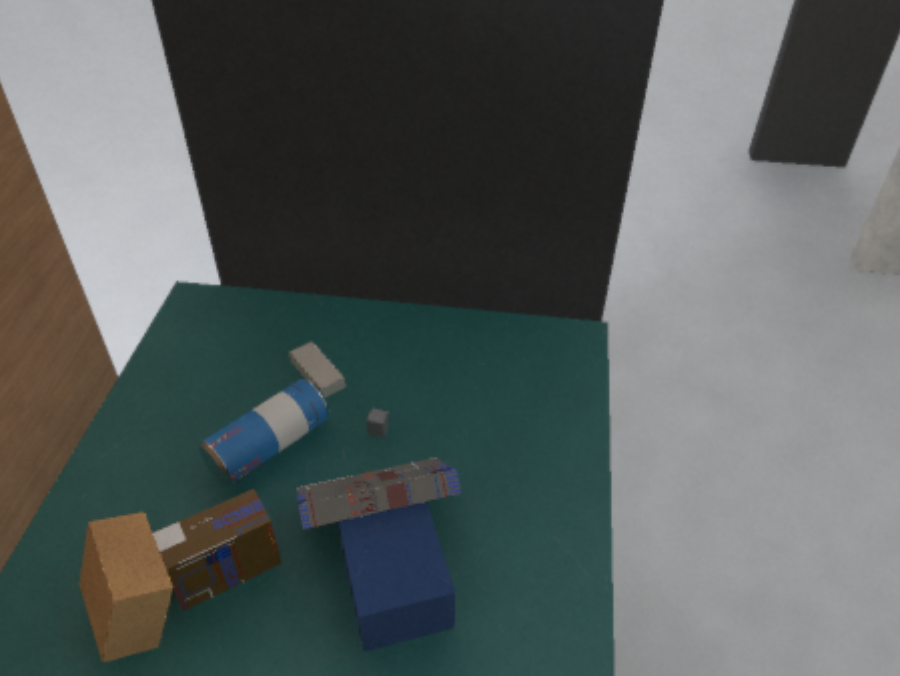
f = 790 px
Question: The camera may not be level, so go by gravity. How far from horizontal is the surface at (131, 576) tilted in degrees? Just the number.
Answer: 22

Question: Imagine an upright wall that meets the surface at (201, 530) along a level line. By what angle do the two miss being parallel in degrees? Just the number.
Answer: 90

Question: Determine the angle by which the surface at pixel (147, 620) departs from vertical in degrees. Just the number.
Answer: 0

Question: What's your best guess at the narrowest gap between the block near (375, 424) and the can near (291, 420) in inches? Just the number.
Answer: 1.7

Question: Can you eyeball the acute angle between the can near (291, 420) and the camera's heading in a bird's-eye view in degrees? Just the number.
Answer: 44

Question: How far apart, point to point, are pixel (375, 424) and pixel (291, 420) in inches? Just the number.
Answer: 3.5

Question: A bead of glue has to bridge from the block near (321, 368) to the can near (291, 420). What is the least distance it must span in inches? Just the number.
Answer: 0.7

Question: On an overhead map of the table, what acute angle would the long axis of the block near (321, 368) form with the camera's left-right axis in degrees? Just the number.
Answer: 53

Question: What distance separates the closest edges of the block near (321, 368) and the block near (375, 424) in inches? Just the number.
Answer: 2.6

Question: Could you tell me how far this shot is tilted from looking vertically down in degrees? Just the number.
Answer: 47

